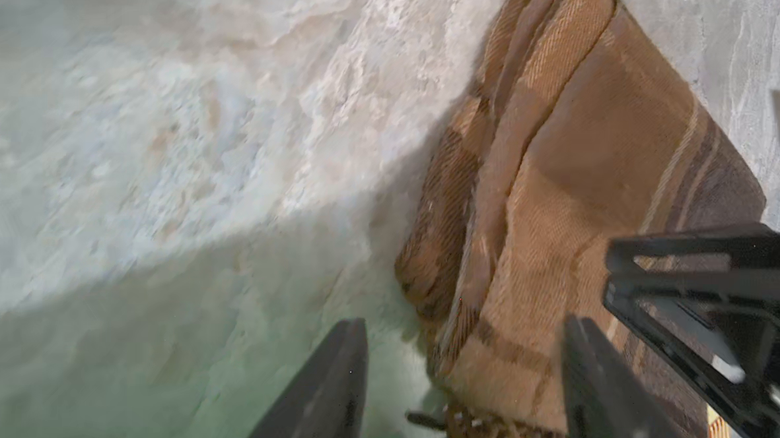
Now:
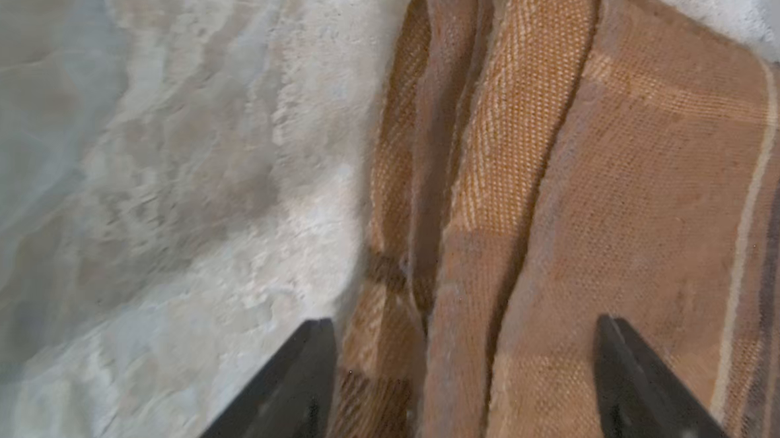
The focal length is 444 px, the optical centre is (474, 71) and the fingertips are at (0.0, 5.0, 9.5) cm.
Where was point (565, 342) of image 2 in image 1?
[555, 176]
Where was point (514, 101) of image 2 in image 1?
[565, 35]
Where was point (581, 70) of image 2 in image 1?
[599, 36]
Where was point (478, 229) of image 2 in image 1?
[532, 89]
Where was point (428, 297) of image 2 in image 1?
[501, 108]
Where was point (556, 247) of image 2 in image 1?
[566, 118]
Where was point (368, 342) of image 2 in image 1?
[466, 120]
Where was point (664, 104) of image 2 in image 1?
[635, 76]
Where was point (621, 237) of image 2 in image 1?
[598, 133]
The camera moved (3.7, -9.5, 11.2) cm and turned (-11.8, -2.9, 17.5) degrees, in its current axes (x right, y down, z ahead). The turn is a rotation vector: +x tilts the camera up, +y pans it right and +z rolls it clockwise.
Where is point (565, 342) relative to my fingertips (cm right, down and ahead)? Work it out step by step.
Same point in image 1: (555, 176)
Lens distortion: small
With the camera's turn undone = (555, 176) rotated by (11.8, 2.9, -17.5) degrees = (590, 53)
Parallax in y = 53 - 342 = -289 px
Pixels from centre = 53 - 71 = -18 px
Depth = (focal length * move down - pixels from centre * move ahead) / parallax = (444 * (-9.5) - (-18) * 11.2) / (-289) = (-4218 - (-201.6)) / (-289) = -4016.4 / (-289) = 13.9 cm
Right of the camera ~ 2.9 cm
Down from the camera ~ 7.9 cm
From the fingertips = (right, down, depth) - fingertips = (2.9, 7.9, 13.9) - (0.0, 5.0, 9.5) = (2.9, 2.9, 4.4) cm
Would closing now pinch that exact spot? no
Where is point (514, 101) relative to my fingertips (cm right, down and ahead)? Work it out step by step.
Same point in image 1: (565, 35)
Lens distortion: small
With the camera's turn undone = (565, 35) rotated by (11.8, 2.9, -17.5) degrees = (563, -91)
Parallax in y = -91 - 101 = -192 px
Pixels from centre = -91 - 71 = -162 px
Depth = (focal length * move down - pixels from centre * move ahead) / parallax = (444 * (-9.5) - (-162) * 11.2) / (-192) = (-4218 - (-1814.4)) / (-192) = -2403.6 / (-192) = 12.5 cm
Right of the camera = (x - centre x) * depth / focal length = (514 - 474) * 12.5 / 444 = 1.1 cm
Down from the camera = (y - centre y) * depth / focal length = (101 - 71) * 12.5 / 444 = 0.8 cm
From the fingertips = (right, down, depth) - fingertips = (1.1, 0.8, 12.5) - (0.0, 5.0, 9.5) = (1.1, -4.2, 3.0) cm
Would closing now pinch that exact spot? no
